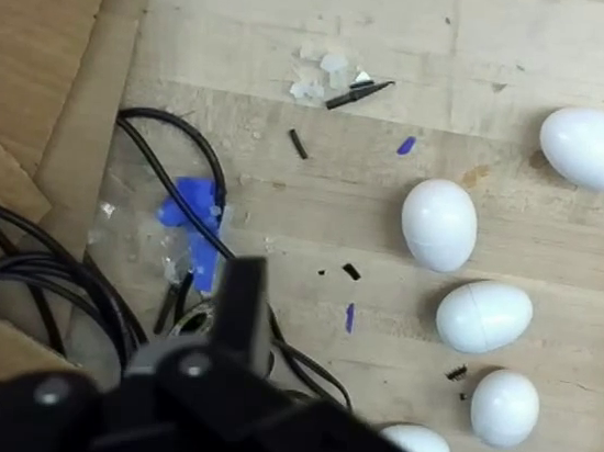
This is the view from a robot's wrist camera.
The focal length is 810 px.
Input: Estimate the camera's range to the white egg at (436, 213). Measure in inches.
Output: 18.8 in
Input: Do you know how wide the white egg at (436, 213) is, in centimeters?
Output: 4.4 cm
